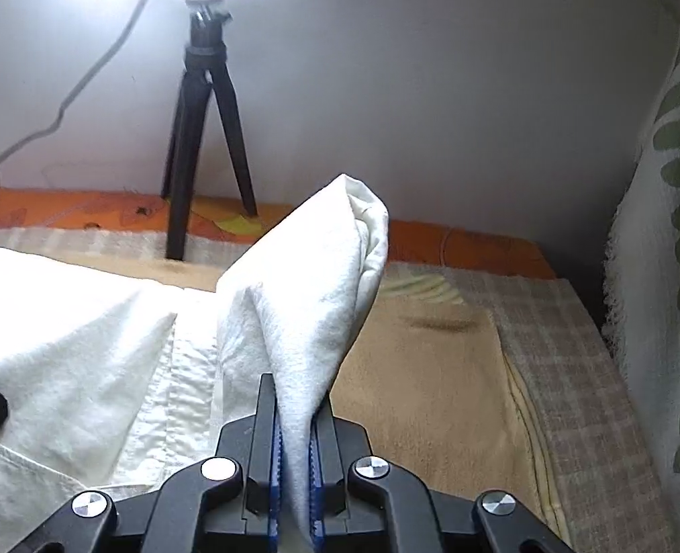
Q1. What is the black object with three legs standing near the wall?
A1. It is a small tripod.

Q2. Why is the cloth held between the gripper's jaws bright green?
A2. It's white, not green.

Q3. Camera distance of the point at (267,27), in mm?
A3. 303

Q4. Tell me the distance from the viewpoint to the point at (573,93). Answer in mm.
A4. 368

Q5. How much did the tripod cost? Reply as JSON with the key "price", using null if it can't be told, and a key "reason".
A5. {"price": null, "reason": "The photo doesn't show what it cost."}

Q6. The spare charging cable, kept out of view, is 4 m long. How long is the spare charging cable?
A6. The spare charging cable is 4 m long.

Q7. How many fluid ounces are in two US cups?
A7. There are 16 US fluid ounces in two US cups.

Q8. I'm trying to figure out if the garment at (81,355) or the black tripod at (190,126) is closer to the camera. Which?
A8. garment

